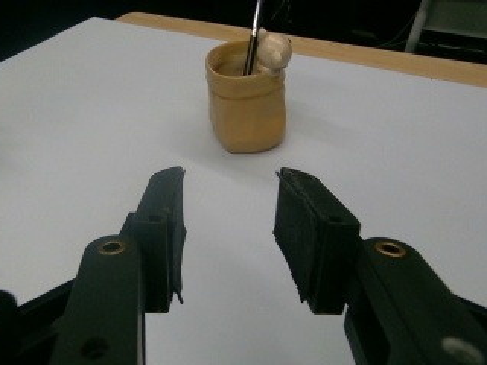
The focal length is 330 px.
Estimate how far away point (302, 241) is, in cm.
8.3
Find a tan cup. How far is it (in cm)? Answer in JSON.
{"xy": [245, 96], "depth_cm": 27.4}
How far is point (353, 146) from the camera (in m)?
0.30
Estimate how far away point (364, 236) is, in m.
0.24
